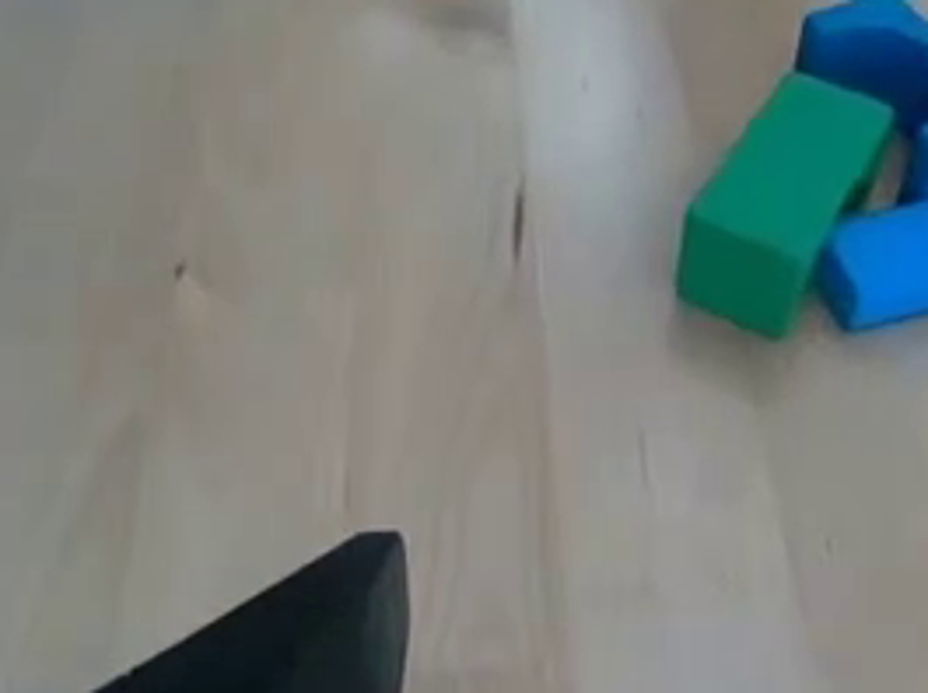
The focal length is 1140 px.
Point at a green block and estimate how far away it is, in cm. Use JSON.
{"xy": [786, 197], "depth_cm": 26.5}
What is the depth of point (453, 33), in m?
0.349
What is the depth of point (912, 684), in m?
0.226
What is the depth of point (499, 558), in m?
0.242
